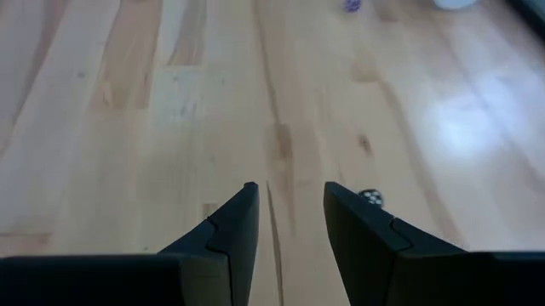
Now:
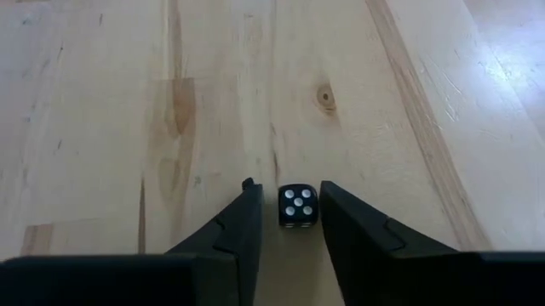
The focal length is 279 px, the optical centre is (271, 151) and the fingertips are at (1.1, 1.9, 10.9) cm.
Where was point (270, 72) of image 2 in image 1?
[332, 125]
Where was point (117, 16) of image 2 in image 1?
[233, 80]
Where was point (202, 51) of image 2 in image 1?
[290, 108]
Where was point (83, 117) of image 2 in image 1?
[223, 142]
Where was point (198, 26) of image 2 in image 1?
[286, 93]
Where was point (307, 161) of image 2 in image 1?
[358, 178]
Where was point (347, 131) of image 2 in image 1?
[378, 162]
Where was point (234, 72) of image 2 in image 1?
[312, 122]
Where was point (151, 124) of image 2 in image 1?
[266, 150]
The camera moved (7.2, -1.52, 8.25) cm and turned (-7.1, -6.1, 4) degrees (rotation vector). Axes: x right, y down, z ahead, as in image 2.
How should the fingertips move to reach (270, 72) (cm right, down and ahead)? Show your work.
In image 1: (332, 125)
Lens distortion: small
With the camera's turn undone = (332, 125) rotated by (7.1, 6.1, -4) degrees = (362, 83)
Shift in x = 362 - 270 = 92 px
Pixels from centre = 362 - 271 = 91 px
Depth = (focal length * move right - pixels from centre * move ahead) / shift = (279 * 7.2 - 91 * 8.25) / 92 = (2008.8 - 750.75) / 92 = 1258.05 / 92 = 13.7 cm
Right of the camera = (x - centre x) * depth / focal length = (270 - 271) * 13.7 / 279 = 0.0 cm
Down from the camera = (y - centre y) * depth / focal length = (72 - 151) * 13.7 / 279 = -3.9 cm
Offset = (right, down, depth) - fingertips = (0.0, -3.9, 13.7) - (1.1, 1.9, 10.9) = (-1.1, -5.8, 2.8) cm
Between the fingers? no
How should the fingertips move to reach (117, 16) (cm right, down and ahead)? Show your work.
In image 1: (233, 80)
Lens distortion: small
With the camera's turn undone = (233, 80) rotated by (7.1, 6.1, -4) degrees = (256, 45)
Shift in x = 256 - 117 = 139 px
Pixels from centre = 256 - 271 = -15 px
Depth = (focal length * move right - pixels from centre * move ahead) / shift = (279 * 7.2 - (-15) * 8.25) / 139 = (2008.8 - (-123.75)) / 139 = 2132.55 / 139 = 15.3 cm
Right of the camera ~ -8.6 cm
Down from the camera ~ -7.5 cm
Offset = (right, down, depth) - fingertips = (-8.6, -7.5, 15.3) - (1.1, 1.9, 10.9) = (-9.7, -9.4, 4.4) cm
Between the fingers? no
